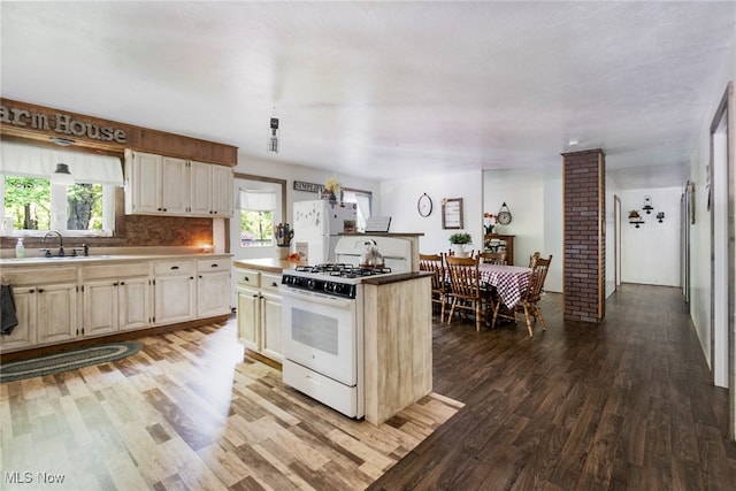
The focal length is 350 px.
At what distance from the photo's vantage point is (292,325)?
8.47ft

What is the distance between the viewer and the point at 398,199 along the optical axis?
7.63 metres

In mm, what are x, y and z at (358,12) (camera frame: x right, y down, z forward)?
(-51, -1230, 1854)

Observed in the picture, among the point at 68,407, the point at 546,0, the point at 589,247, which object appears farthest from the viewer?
the point at 589,247

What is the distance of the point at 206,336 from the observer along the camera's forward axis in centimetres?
406

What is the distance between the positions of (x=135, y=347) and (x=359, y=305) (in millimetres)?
2871

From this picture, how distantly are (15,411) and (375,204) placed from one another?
6.37 m

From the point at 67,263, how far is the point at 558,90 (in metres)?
4.73

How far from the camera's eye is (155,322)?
13.4 feet

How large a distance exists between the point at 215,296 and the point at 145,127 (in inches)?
85.1

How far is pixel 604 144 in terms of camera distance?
4.37m

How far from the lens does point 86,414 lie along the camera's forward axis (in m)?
2.31

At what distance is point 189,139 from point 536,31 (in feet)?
13.1

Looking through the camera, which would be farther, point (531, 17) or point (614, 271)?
point (614, 271)

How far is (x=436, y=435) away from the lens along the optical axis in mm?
2086

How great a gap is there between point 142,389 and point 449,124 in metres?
3.69

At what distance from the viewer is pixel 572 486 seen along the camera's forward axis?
1.65m

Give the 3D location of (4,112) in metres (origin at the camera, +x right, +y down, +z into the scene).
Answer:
(-3.23, -1.18, 3.12)

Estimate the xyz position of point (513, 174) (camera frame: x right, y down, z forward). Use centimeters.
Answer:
(270, -132, 654)

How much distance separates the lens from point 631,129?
3.80 m

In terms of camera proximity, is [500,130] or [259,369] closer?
[259,369]

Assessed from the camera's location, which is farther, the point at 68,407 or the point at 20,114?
the point at 20,114

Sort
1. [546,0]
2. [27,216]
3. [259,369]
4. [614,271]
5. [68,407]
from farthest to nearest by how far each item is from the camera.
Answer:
[614,271] > [27,216] > [259,369] > [68,407] > [546,0]
